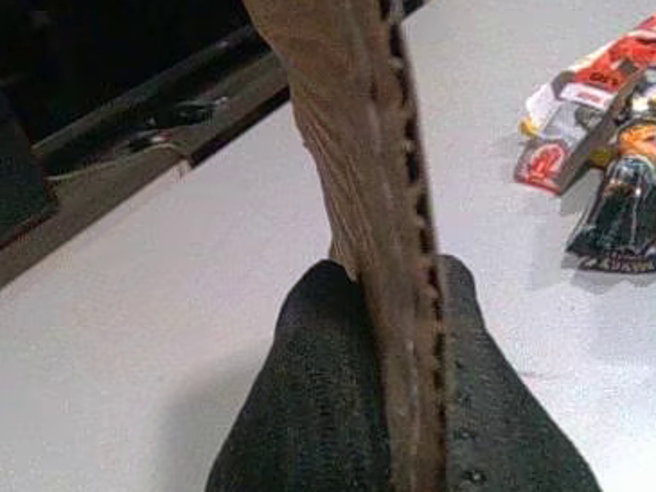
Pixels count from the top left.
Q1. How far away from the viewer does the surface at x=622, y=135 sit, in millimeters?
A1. Around 380 mm.

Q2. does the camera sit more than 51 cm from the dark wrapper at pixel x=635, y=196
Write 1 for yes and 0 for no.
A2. 0

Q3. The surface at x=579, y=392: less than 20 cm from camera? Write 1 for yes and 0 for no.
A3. 0

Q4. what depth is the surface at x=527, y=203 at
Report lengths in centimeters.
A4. Around 43.2 cm.

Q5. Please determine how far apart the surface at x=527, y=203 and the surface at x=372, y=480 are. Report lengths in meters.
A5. Around 0.388 m.

